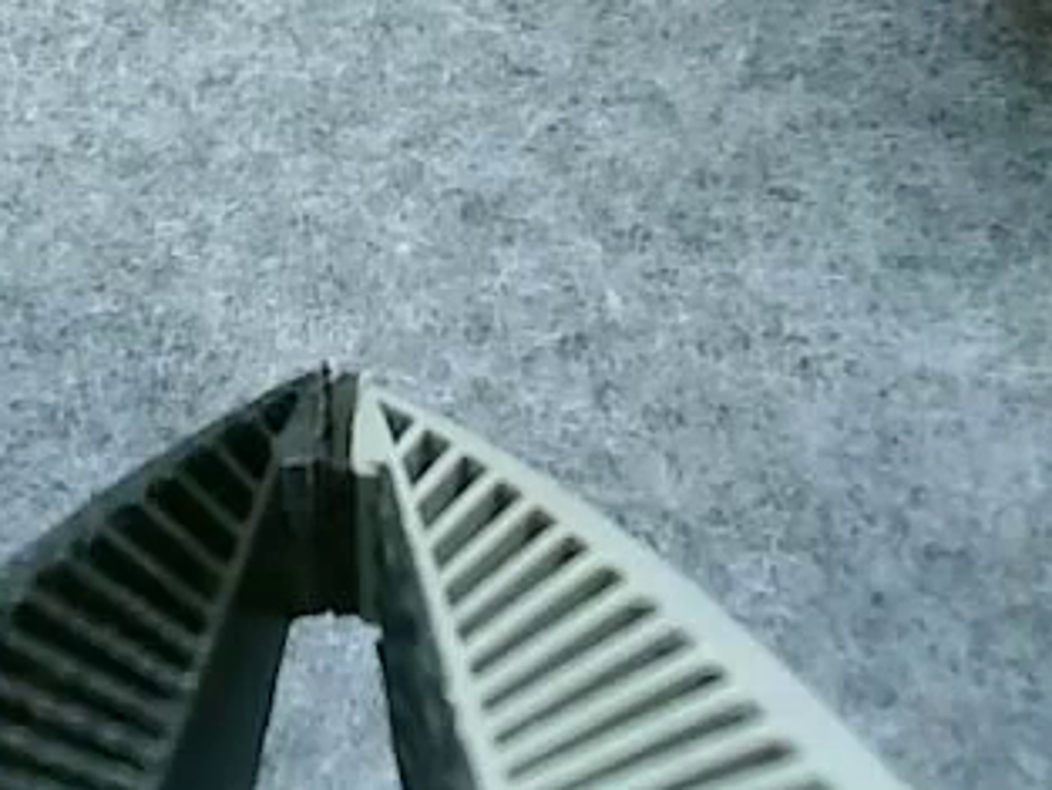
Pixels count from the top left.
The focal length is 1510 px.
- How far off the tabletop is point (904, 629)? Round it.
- Its height is 0 centimeters.
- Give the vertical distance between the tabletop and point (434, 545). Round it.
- It's 5 centimeters up.
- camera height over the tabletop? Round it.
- The camera is at 16 centimeters.
